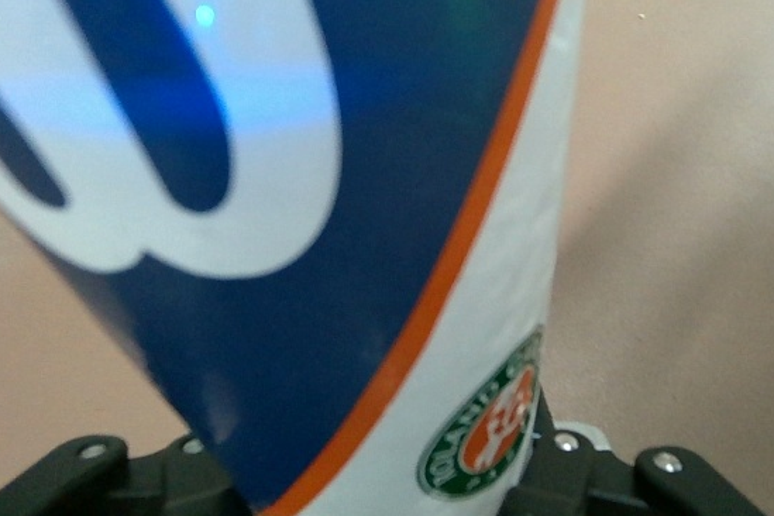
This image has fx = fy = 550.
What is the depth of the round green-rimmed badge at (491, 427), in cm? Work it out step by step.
Real size ≈ 2.4 cm
Edge pixels: (434, 494), (537, 376)
Apparent size = sqrt((537 - 434)^2 + (494 - 376)^2) = 157 px
Depth = focal length * real size / apparent size = 550 * 2.4 / 157 = 8.4 cm
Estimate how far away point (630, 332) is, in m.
0.27
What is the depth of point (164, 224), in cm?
6.5
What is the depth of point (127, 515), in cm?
8.8
